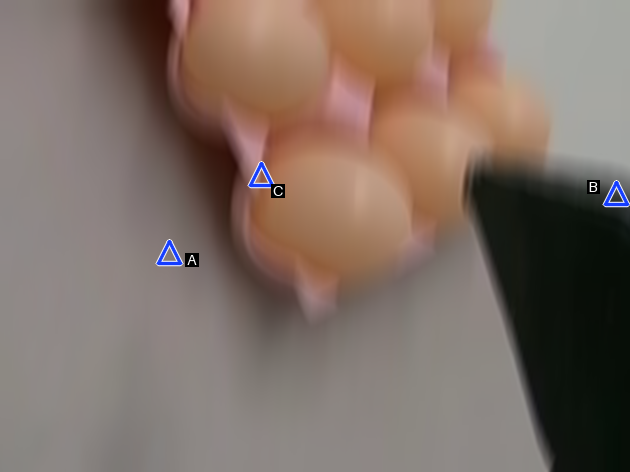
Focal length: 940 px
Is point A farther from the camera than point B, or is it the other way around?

Point A.

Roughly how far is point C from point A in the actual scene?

1.3 in.

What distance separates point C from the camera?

10.3 in.

